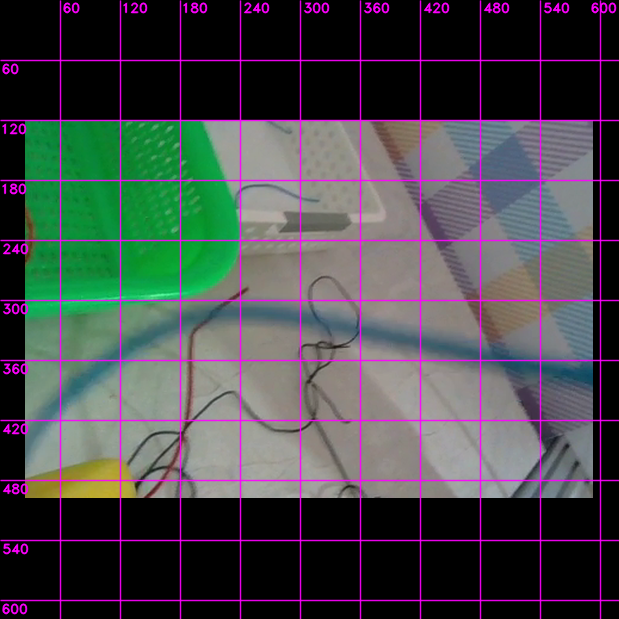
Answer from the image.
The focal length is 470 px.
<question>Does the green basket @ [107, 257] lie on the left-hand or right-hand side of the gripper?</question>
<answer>Left.</answer>
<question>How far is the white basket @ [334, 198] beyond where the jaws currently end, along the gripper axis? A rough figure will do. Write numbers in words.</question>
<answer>Four hundred forty millimetres.</answer>
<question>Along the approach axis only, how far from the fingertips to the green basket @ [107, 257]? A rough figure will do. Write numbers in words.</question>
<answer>Two hundred forty-eight millimetres.</answer>
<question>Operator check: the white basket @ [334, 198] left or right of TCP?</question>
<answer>Left.</answer>
